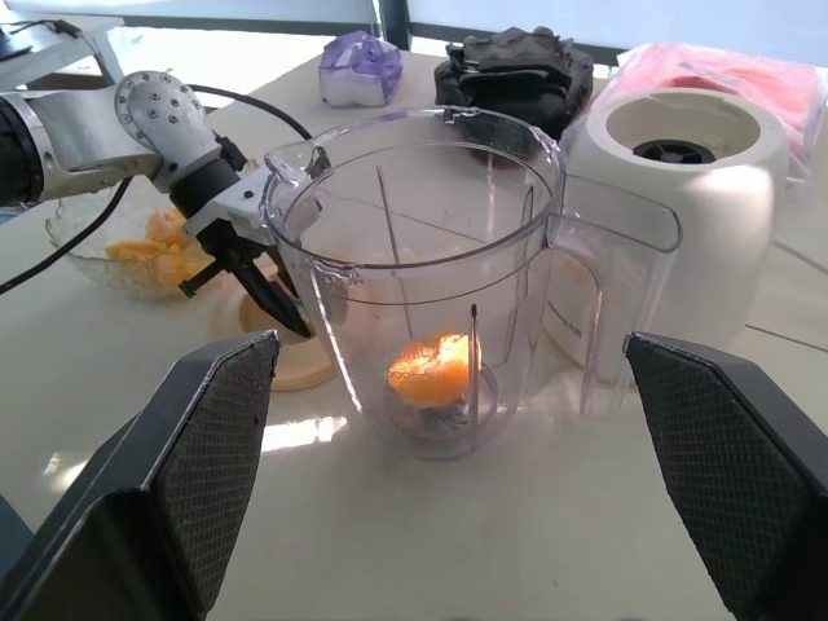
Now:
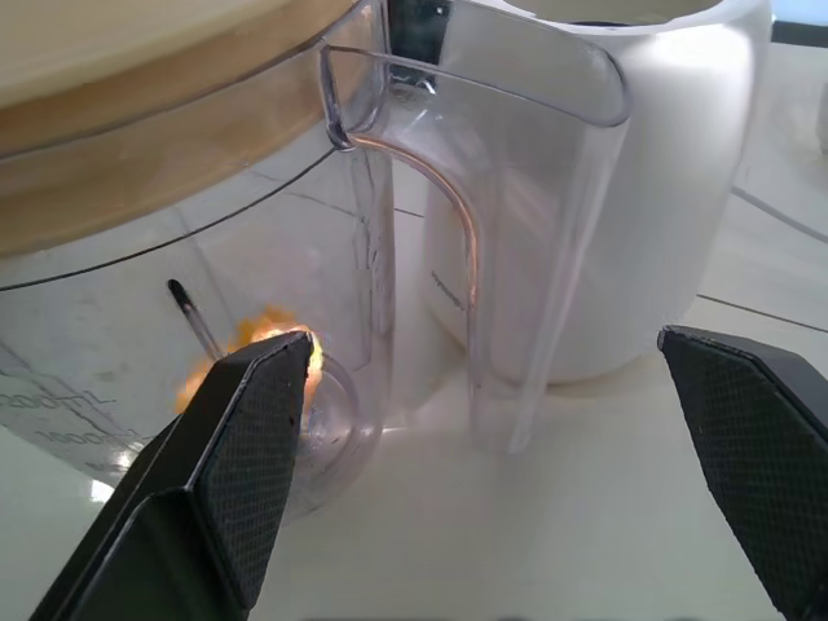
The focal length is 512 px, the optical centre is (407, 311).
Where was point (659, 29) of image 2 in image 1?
[709, 166]
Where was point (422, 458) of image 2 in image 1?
[541, 428]
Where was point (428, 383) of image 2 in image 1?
[546, 379]
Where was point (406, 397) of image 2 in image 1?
[530, 388]
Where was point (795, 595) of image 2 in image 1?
on the gripper
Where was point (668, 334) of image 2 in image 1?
on the gripper
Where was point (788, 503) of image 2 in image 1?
on the gripper
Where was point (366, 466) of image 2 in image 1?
[503, 429]
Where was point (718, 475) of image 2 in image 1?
on the gripper
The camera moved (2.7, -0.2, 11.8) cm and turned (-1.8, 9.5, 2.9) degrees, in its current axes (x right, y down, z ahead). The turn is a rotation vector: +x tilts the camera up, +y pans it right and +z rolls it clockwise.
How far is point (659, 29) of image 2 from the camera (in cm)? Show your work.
Same point in image 1: (709, 166)
Lens distortion: small
Without the rotation = (709, 166) rotated by (1.8, -9.5, -2.9) degrees = (599, 148)
Parallax in y = 148 - 29 = 119 px
Pixels from centre = 148 - 311 = -163 px
Depth = (focal length * move down - pixels from centre * move ahead) / parallax = (512 * (-0.2) - (-163) * 11.8) / 119 = (-102.4 - (-1923.4)) / 119 = 1821 / 119 = 15.3 cm
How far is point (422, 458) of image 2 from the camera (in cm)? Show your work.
Same point in image 1: (541, 428)
Lens distortion: small
Without the rotation = (541, 428) rotated by (1.8, -9.5, -2.9) degrees = (458, 403)
Parallax in y = 403 - 458 = -55 px
Pixels from centre = 403 - 311 = 92 px
Depth = (focal length * move down - pixels from centre * move ahead) / parallax = (512 * (-0.2) - 92 * 11.8) / (-55) = (-102.4 - 1085.6) / (-55) = -1188 / (-55) = 21.6 cm
